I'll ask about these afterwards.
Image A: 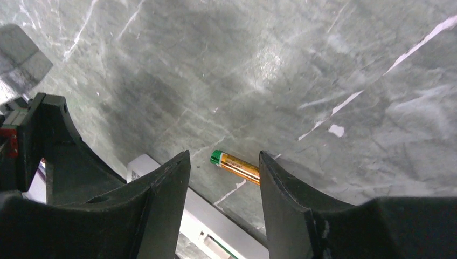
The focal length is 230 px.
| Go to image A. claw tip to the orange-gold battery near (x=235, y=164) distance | 2 cm |
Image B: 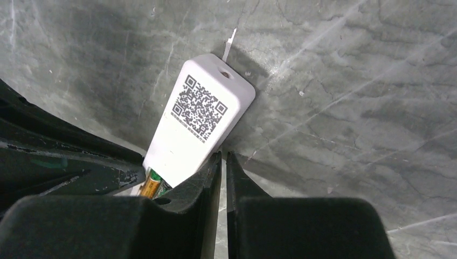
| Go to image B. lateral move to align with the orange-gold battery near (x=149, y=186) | left 6 cm |
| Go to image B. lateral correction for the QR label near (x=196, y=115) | left |
